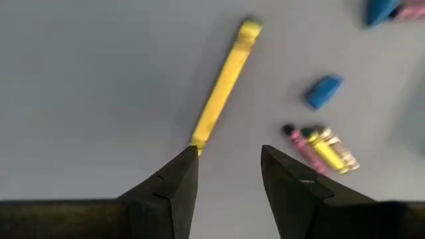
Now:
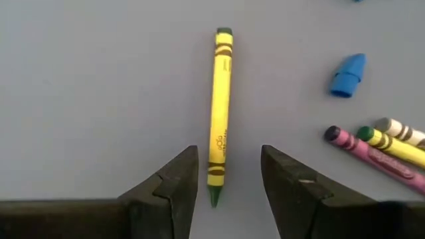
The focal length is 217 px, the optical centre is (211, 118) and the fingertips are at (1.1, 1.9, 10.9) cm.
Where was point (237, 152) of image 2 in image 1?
[217, 133]
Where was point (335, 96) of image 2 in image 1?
[305, 105]
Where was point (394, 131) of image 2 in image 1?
[325, 135]
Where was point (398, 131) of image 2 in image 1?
[326, 135]
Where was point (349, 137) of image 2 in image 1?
[299, 134]
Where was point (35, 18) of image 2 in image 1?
out of view
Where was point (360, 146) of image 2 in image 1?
[302, 141]
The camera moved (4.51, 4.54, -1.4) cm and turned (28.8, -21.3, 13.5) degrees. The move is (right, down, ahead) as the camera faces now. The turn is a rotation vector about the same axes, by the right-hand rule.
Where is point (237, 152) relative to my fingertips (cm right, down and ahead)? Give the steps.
Match in image 1: (217, 133)
Lens distortion: small
With the camera's turn undone = (217, 133) rotated by (-28.8, 21.3, -13.5) degrees = (334, 252)
Shift in y = 252 - 152 = 100 px
Pixels from centre = 252 - 118 = 134 px
Depth = (focal length · move down - pixels from centre · move ahead) / shift = (217 · 4.54 - 134 · (-1.4)) / 100 = (985.18 - (-187.6)) / 100 = 1172.78 / 100 = 11.7 cm
Right of the camera = (x - centre x) · depth / focal length = (237 - 211) · 11.7 / 217 = 1.4 cm
Down from the camera = (y - centre y) · depth / focal length = (152 - 118) · 11.7 / 217 = 1.8 cm
Offset = (right, down, depth) - fingertips = (1.4, 1.8, 11.7) - (1.1, 1.9, 10.9) = (0.3, -0.1, 0.8) cm
Would the fingertips close on that exact spot? maybe
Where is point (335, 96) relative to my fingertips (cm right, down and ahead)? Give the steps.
Match in image 1: (305, 105)
Lens distortion: small
With the camera's turn undone = (305, 105) rotated by (-28.8, 21.3, -13.5) degrees = (449, 190)
Shift in x = 449 - 335 = 114 px
Pixels from centre = 449 - 211 = 238 px
Depth = (focal length · move right - pixels from centre · move ahead) / shift = (217 · 4.51 - 238 · (-1.4)) / 114 = (978.67 - (-333.2)) / 114 = 1311.87 / 114 = 11.5 cm
Right of the camera = (x - centre x) · depth / focal length = (335 - 211) · 11.5 / 217 = 6.6 cm
Down from the camera = (y - centre y) · depth / focal length = (96 - 118) · 11.5 / 217 = -1.2 cm
Offset = (right, down, depth) - fingertips = (6.6, -1.2, 11.5) - (1.1, 1.9, 10.9) = (5.5, -3.1, 0.6) cm
Would the fingertips close on that exact spot? no
